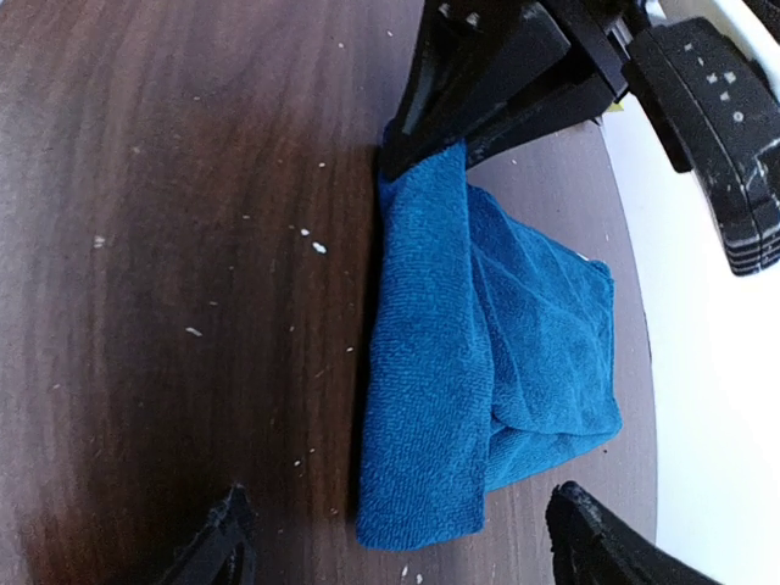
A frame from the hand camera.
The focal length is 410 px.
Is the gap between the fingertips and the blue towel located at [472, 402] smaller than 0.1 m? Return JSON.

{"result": true}

